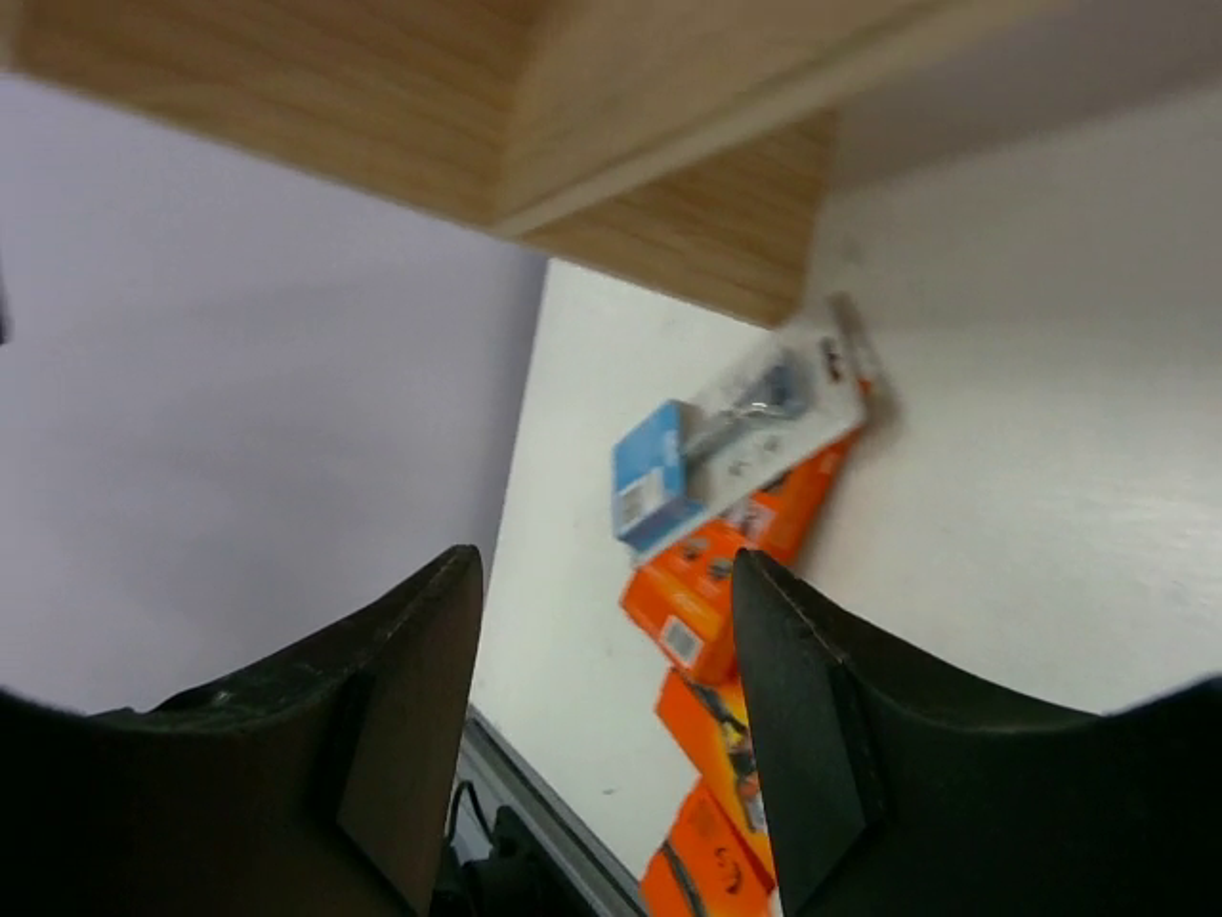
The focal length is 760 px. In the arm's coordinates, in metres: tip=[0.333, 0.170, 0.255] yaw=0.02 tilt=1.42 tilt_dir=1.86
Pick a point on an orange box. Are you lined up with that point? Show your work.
Orange box: at (701, 874)
Where the gripper would land if it went straight down: (1206, 642)
Offset right in the picture ≈ -0.276 m
Offset up in the picture ≈ -0.100 m
Picture right, in the arm's axes = (cos(yaw), sin(yaw)) = (cos(0.02), sin(0.02)) = (1.000, 0.020)
Picture up, in the arm's axes = (-sin(yaw), cos(yaw)) = (-0.020, 1.000)
Move = offset right × picture right + offset up × picture up = -0.276 × (1.000, 0.020) + (-0.100) × (-0.020, 1.000) = (-0.274, -0.106) m
Goal = tip + move = (0.333, 0.170) + (-0.274, -0.106) = (0.059, 0.064) m
Length of the move = √((-0.274)² + (-0.106)²) = 0.294 m
Lined up (within 0.02 m)? 0.294 ≥ 0.02, so no
